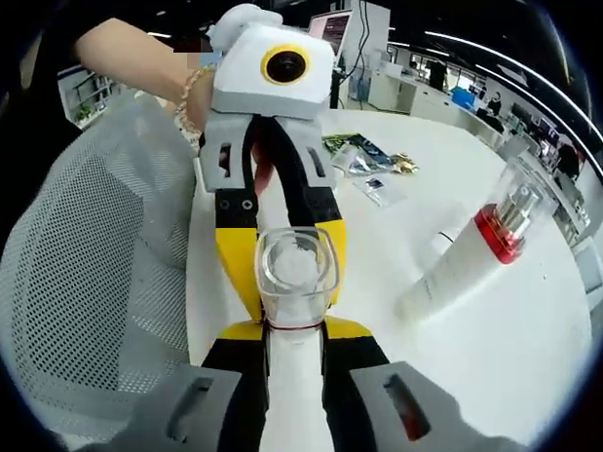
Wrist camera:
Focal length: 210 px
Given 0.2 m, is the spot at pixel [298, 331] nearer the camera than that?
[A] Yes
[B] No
A
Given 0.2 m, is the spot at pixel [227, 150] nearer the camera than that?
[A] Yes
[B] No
A
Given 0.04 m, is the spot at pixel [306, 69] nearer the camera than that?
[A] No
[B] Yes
A
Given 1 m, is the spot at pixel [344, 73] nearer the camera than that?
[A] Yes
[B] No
A
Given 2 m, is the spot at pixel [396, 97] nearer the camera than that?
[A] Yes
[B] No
B
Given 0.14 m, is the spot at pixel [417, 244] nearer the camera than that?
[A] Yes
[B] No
B
